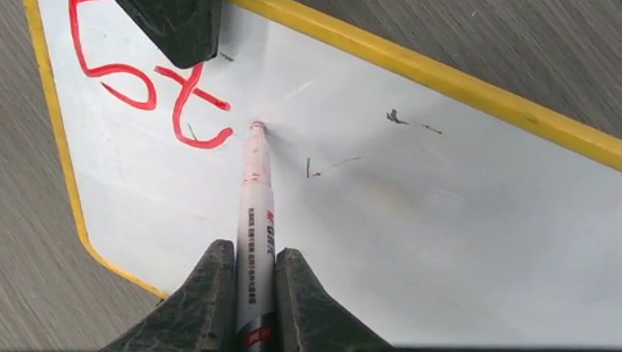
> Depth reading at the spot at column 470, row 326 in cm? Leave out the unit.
21.6
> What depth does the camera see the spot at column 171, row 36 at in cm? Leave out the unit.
14.5
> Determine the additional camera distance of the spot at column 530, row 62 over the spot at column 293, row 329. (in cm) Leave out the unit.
22.7
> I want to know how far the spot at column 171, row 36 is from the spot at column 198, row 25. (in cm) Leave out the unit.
0.9
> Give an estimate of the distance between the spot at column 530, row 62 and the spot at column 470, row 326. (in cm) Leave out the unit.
16.8
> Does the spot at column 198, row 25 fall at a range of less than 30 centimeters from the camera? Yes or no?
Yes
